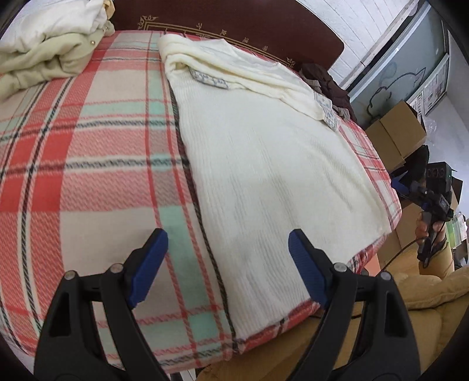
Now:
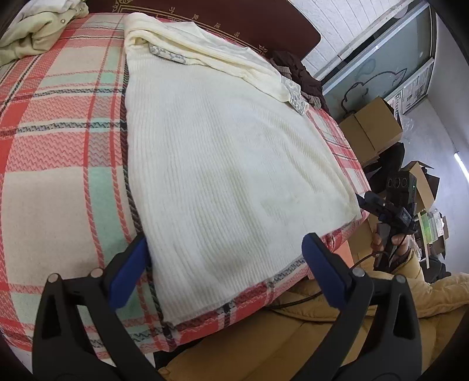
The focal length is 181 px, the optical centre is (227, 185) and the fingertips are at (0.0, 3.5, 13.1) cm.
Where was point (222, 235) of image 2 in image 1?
[282, 261]
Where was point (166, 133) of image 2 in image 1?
[227, 168]
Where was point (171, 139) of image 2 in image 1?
[233, 175]
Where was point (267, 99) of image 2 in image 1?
[304, 119]
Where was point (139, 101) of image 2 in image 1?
[197, 136]
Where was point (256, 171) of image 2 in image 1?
[302, 197]
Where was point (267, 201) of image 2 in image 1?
[313, 226]
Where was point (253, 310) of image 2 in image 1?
[300, 320]
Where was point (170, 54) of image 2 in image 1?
[212, 80]
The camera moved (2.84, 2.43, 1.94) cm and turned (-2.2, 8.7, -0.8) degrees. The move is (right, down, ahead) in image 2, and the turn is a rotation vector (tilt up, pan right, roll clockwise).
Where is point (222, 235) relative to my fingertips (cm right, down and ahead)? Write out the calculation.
Same point in image 1: (282, 261)
Lens distortion: too large to triangulate
Depth by eye ≈ 13.0 cm
Right of the camera = (x − centre x) × depth ÷ focal length = (222 − 227) × 13.0 ÷ 181 = -0.4 cm
Down from the camera = (y − centre y) × depth ÷ focal length = (235 − 185) × 13.0 ÷ 181 = 3.6 cm
Offset = (right, down, depth) − fingertips = (-0.4, 3.6, 13.0) − (0.0, 3.5, 13.1) = (-0.4, 0.1, -0.1) cm
Would the fingertips close on that exact spot? yes
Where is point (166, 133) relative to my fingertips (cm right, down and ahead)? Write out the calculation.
Same point in image 1: (227, 168)
Lens distortion: too large to triangulate
Depth by eye ≈ 14.6 cm
Right of the camera ≈ -5.3 cm
Down from the camera ≈ -4.4 cm
Offset = (right, down, depth) − fingertips = (-5.3, -4.4, 14.6) − (0.0, 3.5, 13.1) = (-5.3, -7.9, 1.5) cm
Would the fingertips close on that exact spot? no
